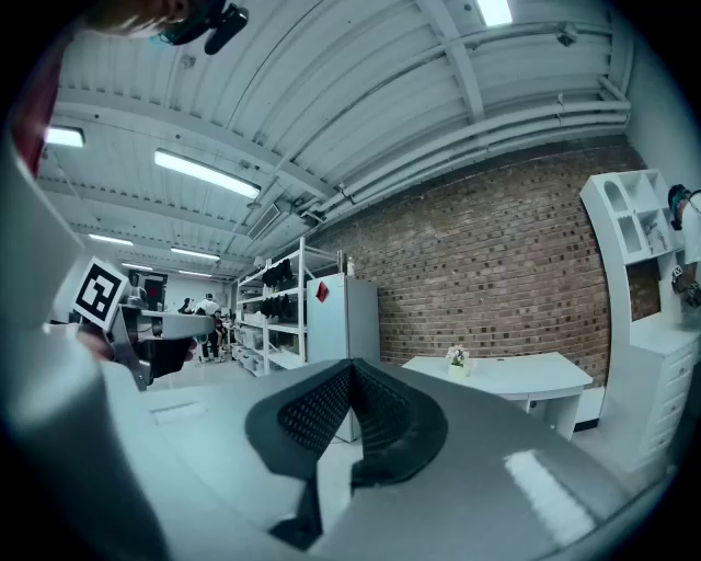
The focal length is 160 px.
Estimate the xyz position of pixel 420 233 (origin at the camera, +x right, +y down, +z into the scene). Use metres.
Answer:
(0.660, -0.430, 1.522)

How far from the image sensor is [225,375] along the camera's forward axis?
2266 mm

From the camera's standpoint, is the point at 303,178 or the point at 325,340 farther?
the point at 303,178

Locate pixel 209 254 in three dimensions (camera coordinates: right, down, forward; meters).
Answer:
(-3.459, -0.561, 3.261)

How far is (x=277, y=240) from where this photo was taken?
9.694ft

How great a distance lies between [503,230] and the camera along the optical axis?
3.380 ft

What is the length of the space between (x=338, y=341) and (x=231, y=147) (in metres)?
1.983

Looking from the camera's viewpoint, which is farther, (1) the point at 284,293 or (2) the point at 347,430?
(1) the point at 284,293

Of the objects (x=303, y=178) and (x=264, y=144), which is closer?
(x=264, y=144)

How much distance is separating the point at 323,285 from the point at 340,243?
0.998 metres

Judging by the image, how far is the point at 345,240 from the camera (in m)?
2.201

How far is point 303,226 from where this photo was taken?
98.33 inches

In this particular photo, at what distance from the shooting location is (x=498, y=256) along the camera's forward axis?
1.046 m

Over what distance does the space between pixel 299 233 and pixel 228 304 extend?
4431 mm

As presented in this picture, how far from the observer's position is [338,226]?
2.325 m

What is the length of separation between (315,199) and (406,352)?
210.4 centimetres

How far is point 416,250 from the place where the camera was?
1526 mm

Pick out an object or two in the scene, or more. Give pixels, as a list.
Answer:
- desk (515, 377)
